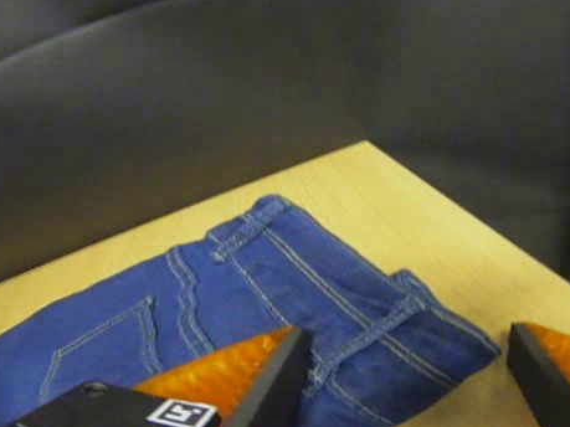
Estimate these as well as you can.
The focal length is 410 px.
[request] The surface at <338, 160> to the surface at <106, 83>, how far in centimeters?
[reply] 20.1cm
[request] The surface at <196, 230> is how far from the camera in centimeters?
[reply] 31.4cm
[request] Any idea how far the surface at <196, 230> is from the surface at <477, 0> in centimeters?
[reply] 31.3cm
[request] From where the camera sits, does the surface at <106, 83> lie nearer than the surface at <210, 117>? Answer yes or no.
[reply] Yes
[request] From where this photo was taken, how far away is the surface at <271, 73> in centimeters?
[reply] 27.4cm
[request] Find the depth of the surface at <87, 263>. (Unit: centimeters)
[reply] 32.3cm
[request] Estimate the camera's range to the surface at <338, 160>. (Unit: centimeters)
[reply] 33.2cm
